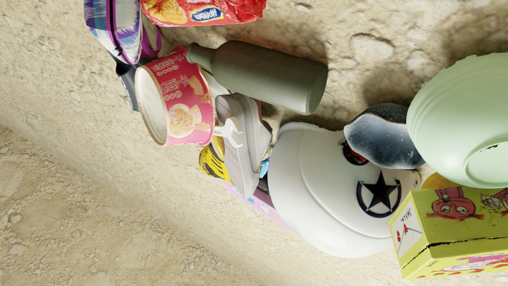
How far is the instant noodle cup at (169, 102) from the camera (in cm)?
62.6
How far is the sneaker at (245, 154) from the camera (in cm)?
65.5
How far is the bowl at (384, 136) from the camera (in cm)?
48.1
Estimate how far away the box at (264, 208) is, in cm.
93.3
